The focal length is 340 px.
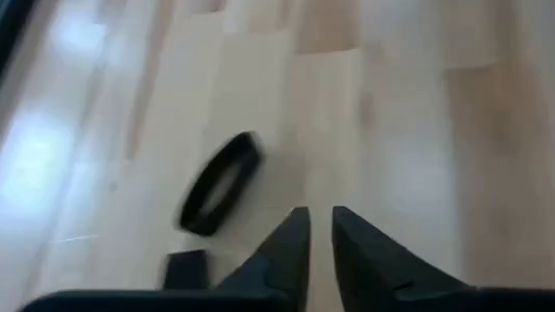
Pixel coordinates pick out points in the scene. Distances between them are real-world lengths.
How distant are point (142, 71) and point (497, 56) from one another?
21.8 cm

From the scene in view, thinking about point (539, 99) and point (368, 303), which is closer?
point (368, 303)

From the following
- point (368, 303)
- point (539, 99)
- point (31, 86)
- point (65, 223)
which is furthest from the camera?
point (31, 86)

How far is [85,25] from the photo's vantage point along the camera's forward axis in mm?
275

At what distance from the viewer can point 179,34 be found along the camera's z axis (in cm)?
24.2

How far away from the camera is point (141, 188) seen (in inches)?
7.86

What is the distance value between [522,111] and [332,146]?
0.093 metres

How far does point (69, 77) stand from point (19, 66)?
5.7 cm

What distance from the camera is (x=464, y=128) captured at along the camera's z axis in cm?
16.2

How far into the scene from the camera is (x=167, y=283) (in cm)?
15.1

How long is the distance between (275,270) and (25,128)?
0.258 metres

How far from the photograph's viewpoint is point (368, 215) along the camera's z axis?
15.8cm

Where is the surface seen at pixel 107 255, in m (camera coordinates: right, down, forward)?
(-0.093, 0.055, 0.188)

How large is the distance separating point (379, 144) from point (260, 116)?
2.73 inches

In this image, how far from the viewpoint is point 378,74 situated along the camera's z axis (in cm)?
18.7

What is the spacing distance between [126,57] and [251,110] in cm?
11.3

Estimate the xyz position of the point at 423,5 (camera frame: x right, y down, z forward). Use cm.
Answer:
(8.6, -8.9, 19.7)

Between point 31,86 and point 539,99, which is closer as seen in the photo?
point 539,99

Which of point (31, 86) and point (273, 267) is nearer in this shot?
point (273, 267)

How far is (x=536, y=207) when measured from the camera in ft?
0.458

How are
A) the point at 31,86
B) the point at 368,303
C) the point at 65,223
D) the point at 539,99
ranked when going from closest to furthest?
the point at 368,303 → the point at 539,99 → the point at 65,223 → the point at 31,86

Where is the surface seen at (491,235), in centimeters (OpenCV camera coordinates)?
(9.3, 3.4, 14.0)

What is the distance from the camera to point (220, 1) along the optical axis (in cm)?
24.5
